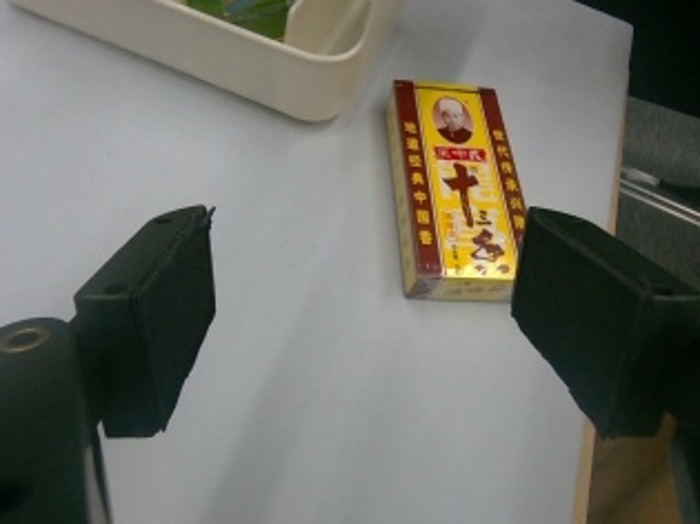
Q: What's the depth to the spot at (x=265, y=411)?
(A) 0.19 m (B) 0.05 m (C) 0.10 m (D) 0.02 m
A: A
Q: What's the camera depth reading for the box at (x=454, y=189)?
(A) 0.23 m (B) 0.49 m
A: A
Q: Distance of the spot at (x=56, y=358) from camera < 0.04 m?
(A) No (B) Yes
A: A
